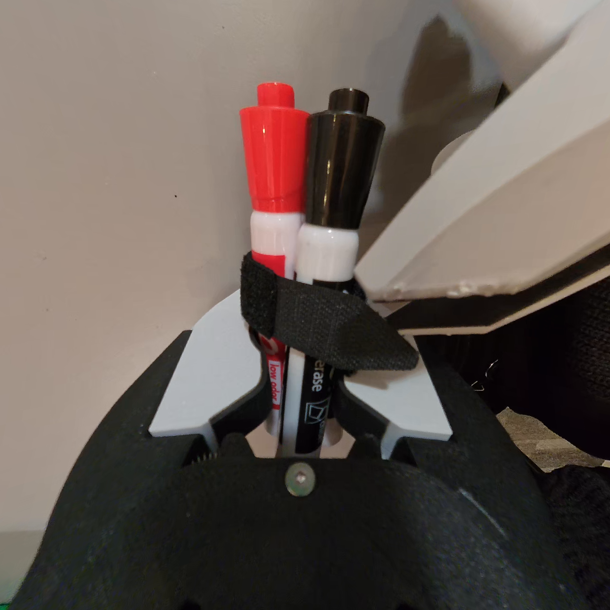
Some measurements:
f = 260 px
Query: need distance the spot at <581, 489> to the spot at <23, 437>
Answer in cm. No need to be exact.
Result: It comes to 37cm.
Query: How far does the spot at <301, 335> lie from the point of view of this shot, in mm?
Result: I'd say 71mm.
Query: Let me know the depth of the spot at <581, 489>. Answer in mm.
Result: Somewhere near 178mm.
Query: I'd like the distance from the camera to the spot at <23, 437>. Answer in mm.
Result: About 154mm from the camera.
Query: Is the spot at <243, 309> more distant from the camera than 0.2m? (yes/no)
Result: No
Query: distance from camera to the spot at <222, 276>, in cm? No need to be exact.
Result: 14cm or so.
